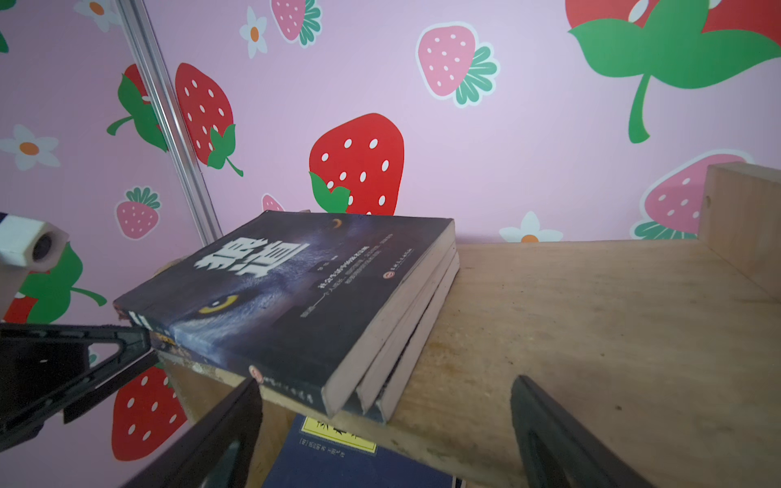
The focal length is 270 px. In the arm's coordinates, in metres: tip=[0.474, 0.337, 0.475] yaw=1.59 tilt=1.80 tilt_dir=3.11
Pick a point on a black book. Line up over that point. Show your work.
Black book: pixel (291, 299)
Going straight down, the gripper lands at: (401, 464)
Error right in the picture ~ -0.049 m
Error up in the picture ~ 0.054 m
Picture right, in the arm's axes = (cos(yaw), sin(yaw)) = (cos(1.59), sin(1.59)) = (-0.019, 1.000)
Picture up, in the arm's axes = (-sin(yaw), cos(yaw)) = (-1.000, -0.019)
Move = error right * picture right + error up * picture up = -0.049 * (-0.019, 1.000) + 0.054 * (-1.000, -0.019) = (-0.053, -0.050) m
Target = tip + move = (0.474, 0.337) + (-0.053, -0.050) = (0.421, 0.287) m
Length of the move = sqrt((-0.053)**2 + (-0.050)**2) = 0.073 m
Lined up to begin with (within 0.02 m)? 0.073 >= 0.02, so no
